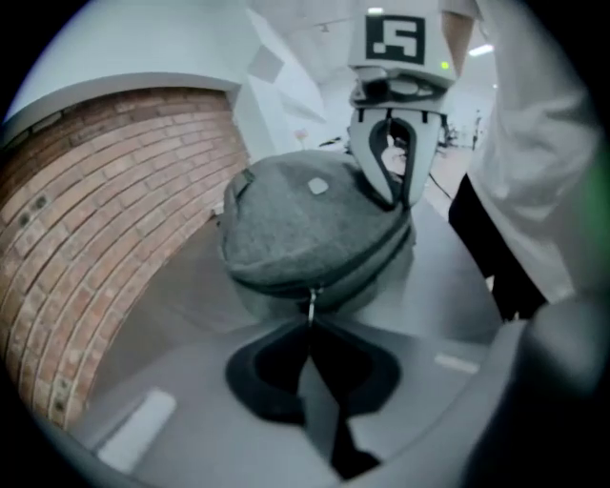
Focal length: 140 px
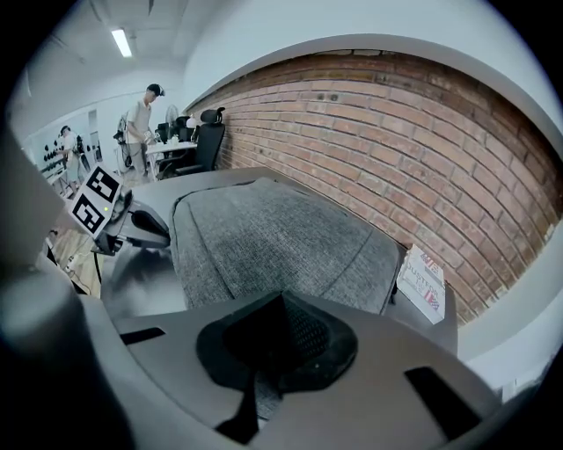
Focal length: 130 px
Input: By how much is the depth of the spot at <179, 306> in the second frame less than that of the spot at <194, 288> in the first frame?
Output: 3.4 inches
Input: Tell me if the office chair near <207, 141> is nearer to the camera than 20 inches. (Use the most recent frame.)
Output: No
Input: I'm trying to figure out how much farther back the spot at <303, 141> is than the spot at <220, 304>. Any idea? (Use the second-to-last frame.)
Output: Around 47.0 inches
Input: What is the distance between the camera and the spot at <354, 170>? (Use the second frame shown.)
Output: Around 18.8 inches
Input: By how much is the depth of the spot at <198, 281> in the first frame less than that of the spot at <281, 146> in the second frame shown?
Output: 17.6 inches
